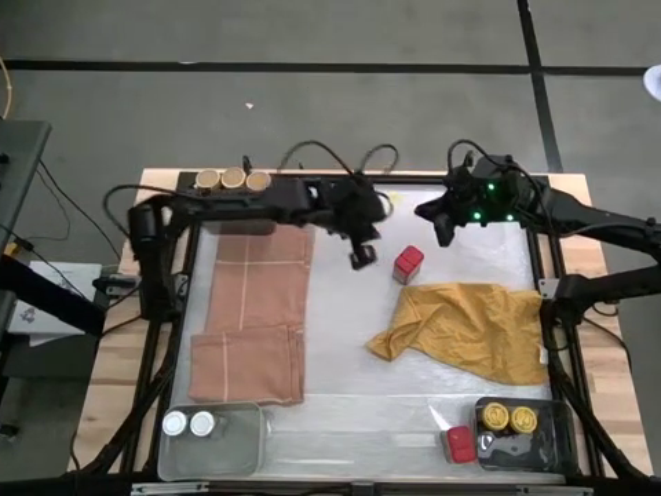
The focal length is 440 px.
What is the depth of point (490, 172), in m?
0.729
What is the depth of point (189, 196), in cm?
69.2
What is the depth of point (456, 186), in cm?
77.5
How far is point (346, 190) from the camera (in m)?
0.774
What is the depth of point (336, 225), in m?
0.839
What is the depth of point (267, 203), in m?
0.740
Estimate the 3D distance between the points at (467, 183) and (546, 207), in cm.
14.4
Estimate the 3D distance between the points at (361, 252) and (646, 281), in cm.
50.6
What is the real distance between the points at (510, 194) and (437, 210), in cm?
13.8
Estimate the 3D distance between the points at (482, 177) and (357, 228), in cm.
25.8
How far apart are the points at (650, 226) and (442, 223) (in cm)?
32.0
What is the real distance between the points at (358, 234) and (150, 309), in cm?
46.0
